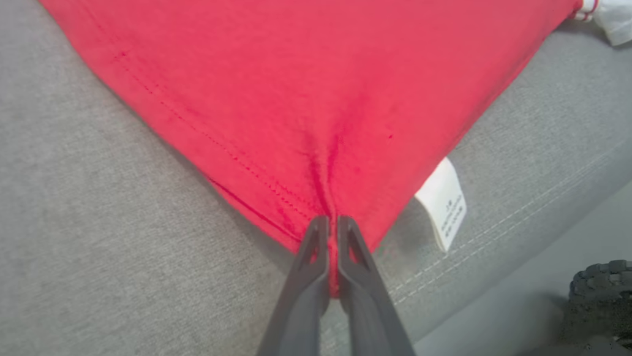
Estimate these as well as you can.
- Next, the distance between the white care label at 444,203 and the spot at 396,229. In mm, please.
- 26 mm
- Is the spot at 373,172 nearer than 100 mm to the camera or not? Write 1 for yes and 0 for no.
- 0
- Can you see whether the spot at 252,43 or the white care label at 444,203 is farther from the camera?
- the spot at 252,43
